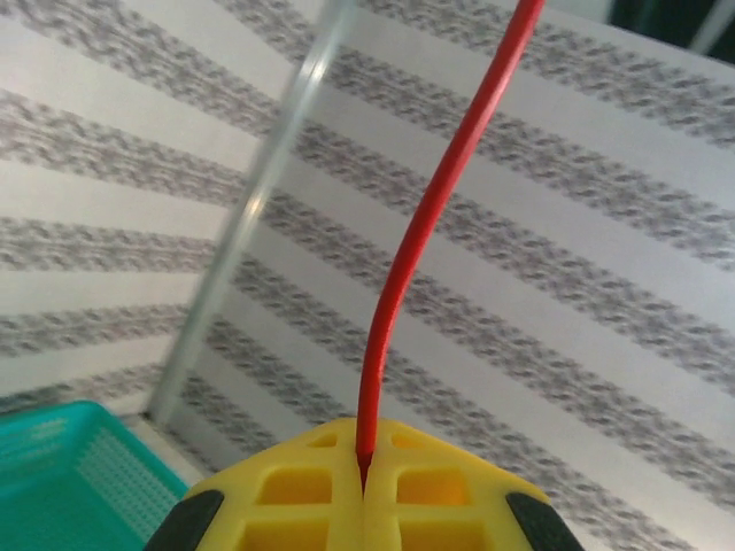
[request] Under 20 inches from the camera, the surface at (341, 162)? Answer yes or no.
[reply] No
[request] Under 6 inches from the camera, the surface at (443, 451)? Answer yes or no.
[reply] Yes
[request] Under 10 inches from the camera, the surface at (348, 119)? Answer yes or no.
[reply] No
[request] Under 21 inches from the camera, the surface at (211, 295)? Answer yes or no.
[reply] No
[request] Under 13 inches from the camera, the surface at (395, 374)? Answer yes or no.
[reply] No
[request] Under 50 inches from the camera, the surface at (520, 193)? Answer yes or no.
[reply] Yes
